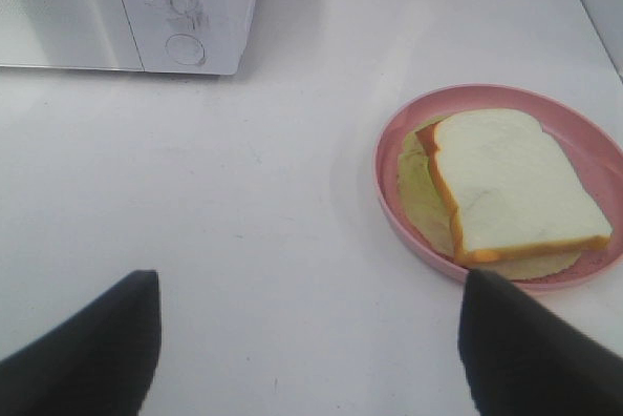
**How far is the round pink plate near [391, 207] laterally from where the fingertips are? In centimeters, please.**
Approximately 7.0 centimeters right.

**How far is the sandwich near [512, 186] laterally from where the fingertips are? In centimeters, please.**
Approximately 15.1 centimeters right.

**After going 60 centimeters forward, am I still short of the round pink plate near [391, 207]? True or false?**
False

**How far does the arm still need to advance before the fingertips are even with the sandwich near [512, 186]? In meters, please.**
Looks like 0.249 meters.

